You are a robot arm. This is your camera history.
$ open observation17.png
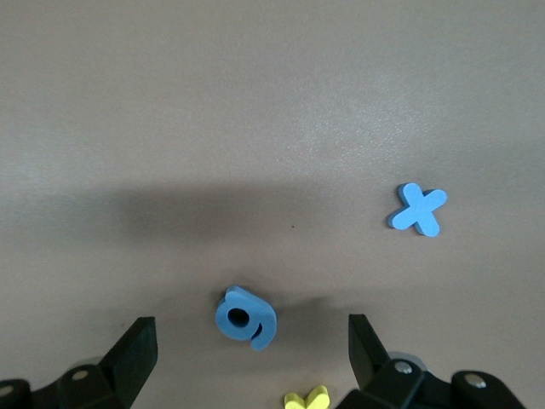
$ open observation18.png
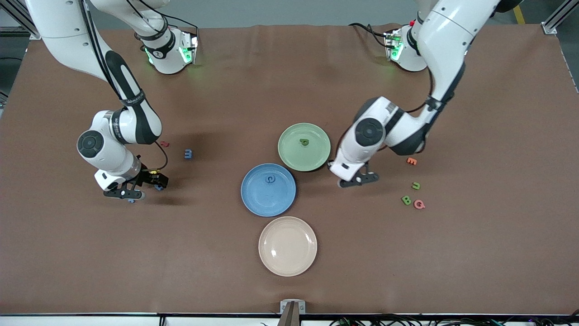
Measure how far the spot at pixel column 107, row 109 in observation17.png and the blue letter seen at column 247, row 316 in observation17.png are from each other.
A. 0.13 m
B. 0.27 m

A

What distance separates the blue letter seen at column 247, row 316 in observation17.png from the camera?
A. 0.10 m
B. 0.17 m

B

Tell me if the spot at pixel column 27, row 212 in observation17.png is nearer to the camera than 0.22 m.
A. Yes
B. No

A

